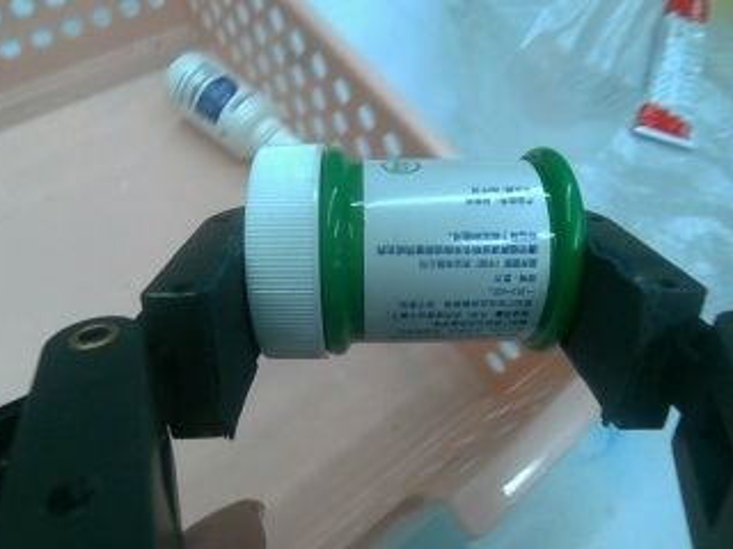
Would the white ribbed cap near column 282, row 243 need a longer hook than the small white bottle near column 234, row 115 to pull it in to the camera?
no
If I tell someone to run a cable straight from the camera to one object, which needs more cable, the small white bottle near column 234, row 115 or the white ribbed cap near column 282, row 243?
the small white bottle
